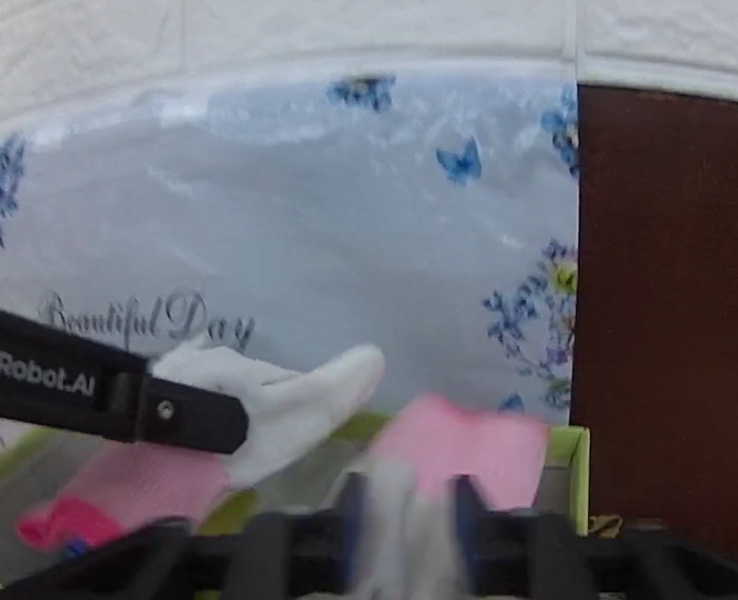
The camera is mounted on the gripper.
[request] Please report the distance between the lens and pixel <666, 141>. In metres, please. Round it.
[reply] Pixel <666, 141> has a depth from the camera of 0.21 m.
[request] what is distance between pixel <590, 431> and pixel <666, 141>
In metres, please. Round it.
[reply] From pixel <590, 431> to pixel <666, 141> it is 0.14 m.
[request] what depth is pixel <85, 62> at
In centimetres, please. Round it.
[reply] Pixel <85, 62> lies at roughly 31 cm from the camera.
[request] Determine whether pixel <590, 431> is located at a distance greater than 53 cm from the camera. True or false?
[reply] False.
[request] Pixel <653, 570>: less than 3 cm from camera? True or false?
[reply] False.
